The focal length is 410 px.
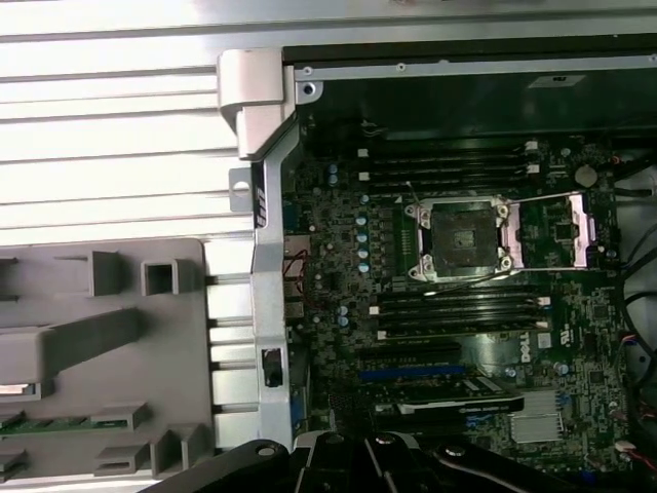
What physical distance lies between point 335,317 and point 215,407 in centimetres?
14.2

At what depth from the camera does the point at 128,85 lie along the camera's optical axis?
38.4 centimetres

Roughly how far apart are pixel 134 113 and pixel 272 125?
0.775 ft

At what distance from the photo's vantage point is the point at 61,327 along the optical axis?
260 mm

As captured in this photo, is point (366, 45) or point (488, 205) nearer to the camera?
point (366, 45)

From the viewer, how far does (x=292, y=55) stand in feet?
0.698

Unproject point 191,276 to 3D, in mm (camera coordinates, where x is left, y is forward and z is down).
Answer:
(122, 369, 24)

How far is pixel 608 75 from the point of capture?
9.02 inches

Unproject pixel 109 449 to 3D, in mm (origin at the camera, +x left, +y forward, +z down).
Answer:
(194, 359, 177)

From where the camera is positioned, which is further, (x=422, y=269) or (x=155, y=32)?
(x=155, y=32)

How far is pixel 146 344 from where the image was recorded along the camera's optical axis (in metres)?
0.371

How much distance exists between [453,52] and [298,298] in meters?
0.215

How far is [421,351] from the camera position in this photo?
0.359 metres

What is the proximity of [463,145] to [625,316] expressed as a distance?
210 millimetres

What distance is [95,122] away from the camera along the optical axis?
1.255ft

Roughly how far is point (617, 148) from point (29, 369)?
0.500 m

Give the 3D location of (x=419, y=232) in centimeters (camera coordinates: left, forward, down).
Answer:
(-8.2, 35.9, -1.6)

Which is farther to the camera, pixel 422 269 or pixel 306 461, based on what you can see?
pixel 422 269

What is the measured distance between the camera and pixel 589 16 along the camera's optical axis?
39.8cm

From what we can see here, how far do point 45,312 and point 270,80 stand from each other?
1.027 feet

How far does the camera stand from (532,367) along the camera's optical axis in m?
0.362

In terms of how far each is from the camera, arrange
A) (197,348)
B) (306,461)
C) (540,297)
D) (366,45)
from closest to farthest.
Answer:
(306,461) → (366,45) → (540,297) → (197,348)

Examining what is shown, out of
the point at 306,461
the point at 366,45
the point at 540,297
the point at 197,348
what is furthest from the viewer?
the point at 197,348
